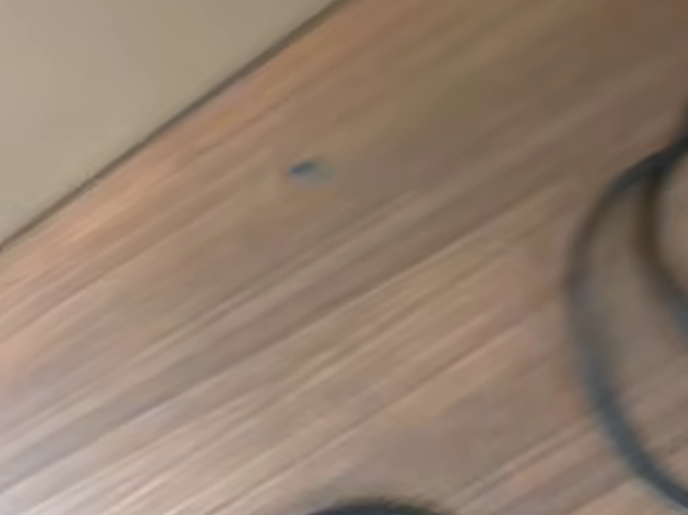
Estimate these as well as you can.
Give me the depth of the spot at (x=189, y=433). Reply in plain English.
It's roughly 43.4 cm from the lens.

Depth reading at the spot at (x=370, y=459)? Reply in plain English.
Looks like 41.4 cm.

distance from camera to the spot at (x=635, y=7)? Reply in plain English.
I'd estimate 43.3 cm.

Compute the depth of the spot at (x=427, y=72) in camera coordinates. Reply in plain English.
Roughly 44.9 cm.

Checking: how far is the spot at (x=427, y=72) from the spot at (x=189, y=433)? Reply in plain English.
About 19.6 cm.

